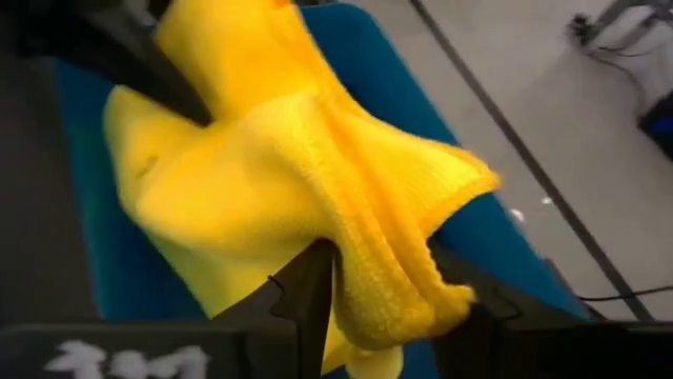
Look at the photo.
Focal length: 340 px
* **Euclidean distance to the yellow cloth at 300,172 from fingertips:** 3 centimetres
